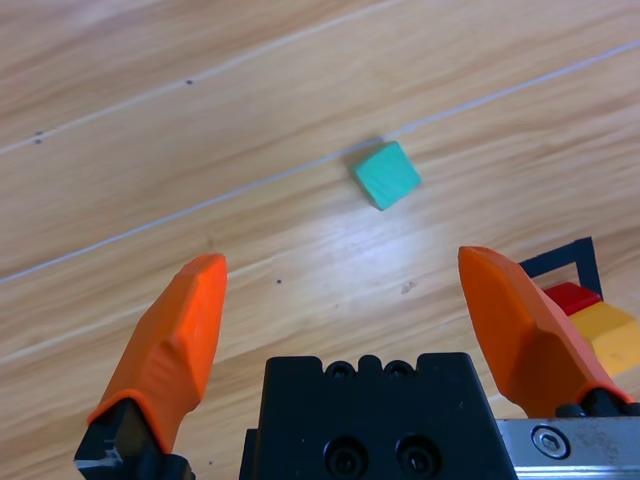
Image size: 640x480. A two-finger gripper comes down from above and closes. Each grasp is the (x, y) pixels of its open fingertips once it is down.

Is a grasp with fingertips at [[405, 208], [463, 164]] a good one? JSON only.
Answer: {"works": false, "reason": "slips"}

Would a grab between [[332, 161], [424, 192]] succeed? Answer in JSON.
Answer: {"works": true}

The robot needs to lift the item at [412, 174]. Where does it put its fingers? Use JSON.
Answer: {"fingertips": [[350, 195], [410, 152]]}

